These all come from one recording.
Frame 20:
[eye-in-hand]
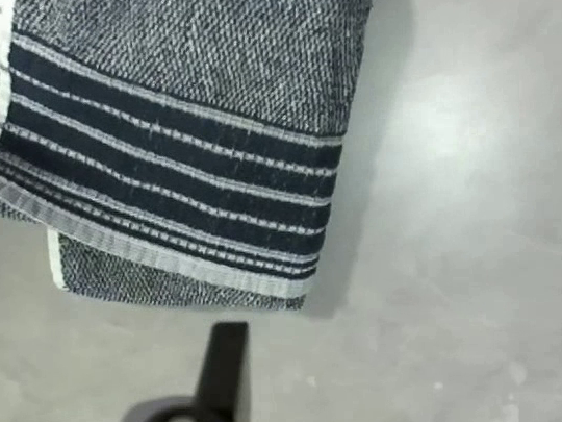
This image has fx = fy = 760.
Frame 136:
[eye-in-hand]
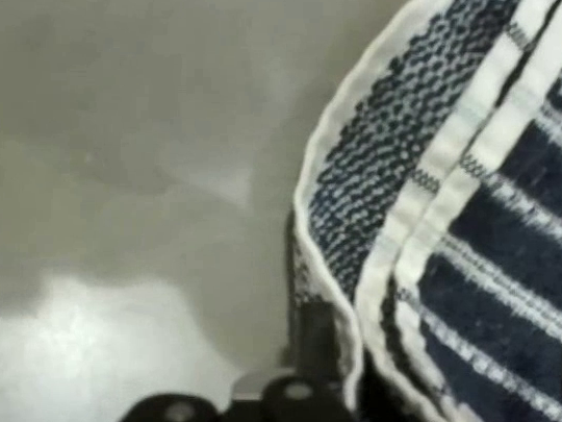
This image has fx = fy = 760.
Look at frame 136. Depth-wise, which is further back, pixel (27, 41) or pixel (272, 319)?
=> pixel (272, 319)
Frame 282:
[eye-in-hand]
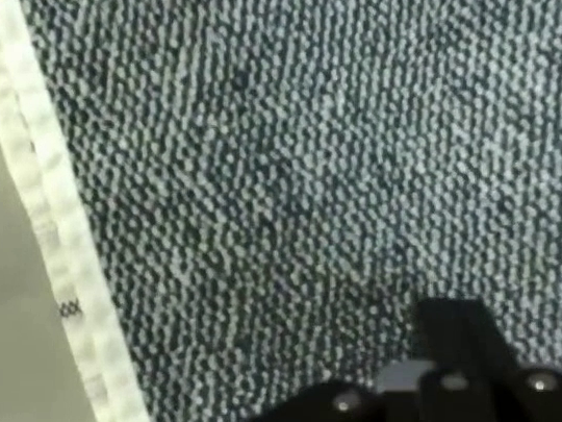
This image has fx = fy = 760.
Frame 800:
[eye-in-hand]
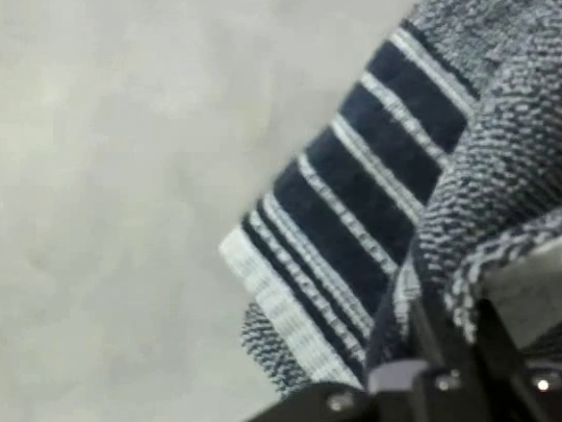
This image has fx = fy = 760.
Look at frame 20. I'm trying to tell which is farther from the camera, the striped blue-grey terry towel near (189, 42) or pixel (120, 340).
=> pixel (120, 340)
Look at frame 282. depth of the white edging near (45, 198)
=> roughly 7.4 inches
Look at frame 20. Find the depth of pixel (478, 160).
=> roughly 18.5 inches
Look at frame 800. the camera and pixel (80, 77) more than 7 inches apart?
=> yes
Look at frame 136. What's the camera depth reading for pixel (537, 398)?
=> roughly 7.6 inches
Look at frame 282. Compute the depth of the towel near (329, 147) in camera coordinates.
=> roughly 7.6 inches
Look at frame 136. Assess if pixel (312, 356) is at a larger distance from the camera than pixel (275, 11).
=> no
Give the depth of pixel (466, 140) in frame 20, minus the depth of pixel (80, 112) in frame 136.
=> 12.1 inches
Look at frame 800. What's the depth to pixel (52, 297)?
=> roughly 14.4 inches
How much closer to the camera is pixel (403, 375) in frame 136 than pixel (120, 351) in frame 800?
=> 7.1 inches
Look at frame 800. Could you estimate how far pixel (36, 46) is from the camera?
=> roughly 14.7 inches
